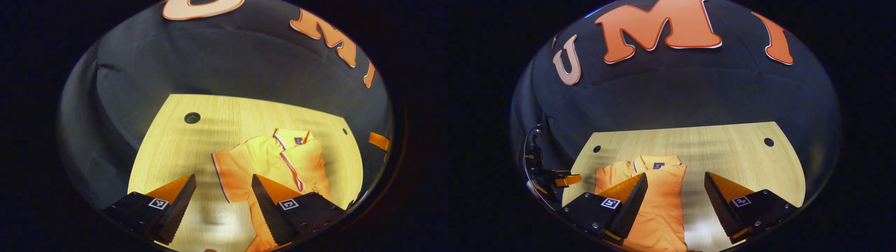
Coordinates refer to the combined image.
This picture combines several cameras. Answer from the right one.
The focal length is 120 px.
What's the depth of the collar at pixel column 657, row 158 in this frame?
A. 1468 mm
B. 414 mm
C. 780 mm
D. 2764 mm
B. 414 mm
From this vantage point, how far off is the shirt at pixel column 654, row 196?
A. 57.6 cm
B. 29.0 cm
B. 29.0 cm
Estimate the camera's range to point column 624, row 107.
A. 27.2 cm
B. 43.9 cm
B. 43.9 cm
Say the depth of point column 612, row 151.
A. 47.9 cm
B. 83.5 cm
A. 47.9 cm
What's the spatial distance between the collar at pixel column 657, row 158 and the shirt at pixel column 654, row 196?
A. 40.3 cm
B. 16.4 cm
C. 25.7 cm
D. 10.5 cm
B. 16.4 cm
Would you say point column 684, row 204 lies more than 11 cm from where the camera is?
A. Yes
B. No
A. Yes
